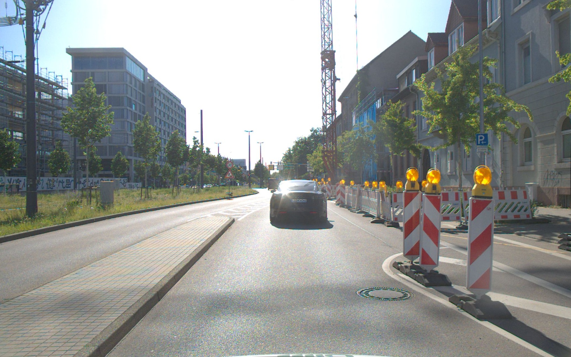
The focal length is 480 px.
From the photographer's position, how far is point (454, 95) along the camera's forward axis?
756 inches

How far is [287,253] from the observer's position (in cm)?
971

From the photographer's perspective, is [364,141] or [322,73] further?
[322,73]

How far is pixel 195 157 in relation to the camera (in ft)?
175

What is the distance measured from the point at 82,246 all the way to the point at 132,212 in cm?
973

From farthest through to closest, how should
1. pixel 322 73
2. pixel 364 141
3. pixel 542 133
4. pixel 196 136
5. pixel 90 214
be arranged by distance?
pixel 196 136
pixel 322 73
pixel 364 141
pixel 542 133
pixel 90 214

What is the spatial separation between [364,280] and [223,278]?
2112 mm

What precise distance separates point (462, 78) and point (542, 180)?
236 inches

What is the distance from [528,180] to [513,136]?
3.59 meters

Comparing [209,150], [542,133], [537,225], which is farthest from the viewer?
[209,150]

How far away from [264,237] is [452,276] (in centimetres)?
587

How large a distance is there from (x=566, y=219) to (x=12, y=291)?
14.9 m

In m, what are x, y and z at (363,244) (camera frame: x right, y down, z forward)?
(1.68, 1.50, 11.04)

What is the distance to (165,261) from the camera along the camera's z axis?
317 inches

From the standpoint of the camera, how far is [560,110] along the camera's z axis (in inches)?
760

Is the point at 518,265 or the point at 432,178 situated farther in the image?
the point at 432,178

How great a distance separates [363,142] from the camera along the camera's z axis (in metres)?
43.1

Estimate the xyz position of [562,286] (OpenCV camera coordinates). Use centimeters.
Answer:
(384, 150, 678)

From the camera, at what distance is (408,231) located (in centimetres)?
797

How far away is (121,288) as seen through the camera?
611 cm

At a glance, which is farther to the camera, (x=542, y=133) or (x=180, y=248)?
(x=542, y=133)

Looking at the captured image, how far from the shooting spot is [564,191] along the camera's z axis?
19094mm

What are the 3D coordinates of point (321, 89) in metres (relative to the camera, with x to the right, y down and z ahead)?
(3.13, -8.21, 48.17)
